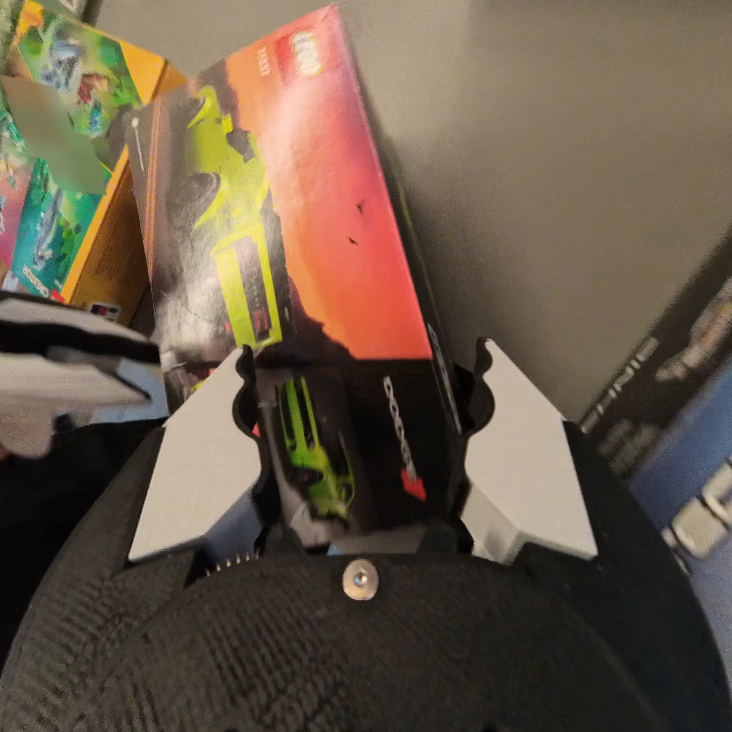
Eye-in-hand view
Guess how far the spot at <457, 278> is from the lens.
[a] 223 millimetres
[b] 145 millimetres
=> a
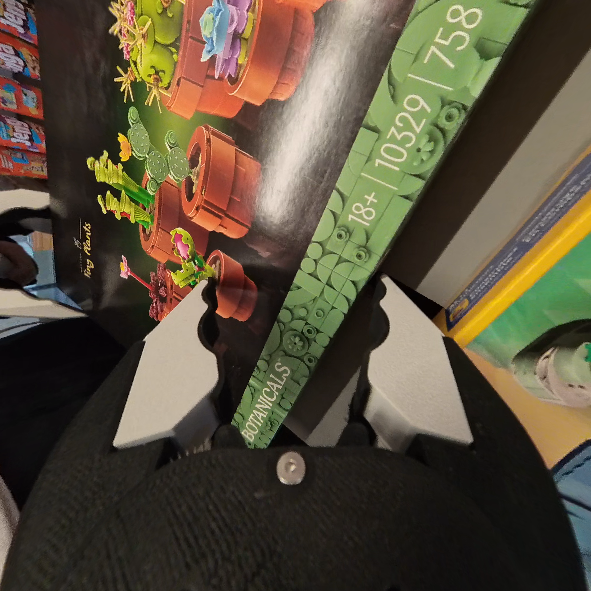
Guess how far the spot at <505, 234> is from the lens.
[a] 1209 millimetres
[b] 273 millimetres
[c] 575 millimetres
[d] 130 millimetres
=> d
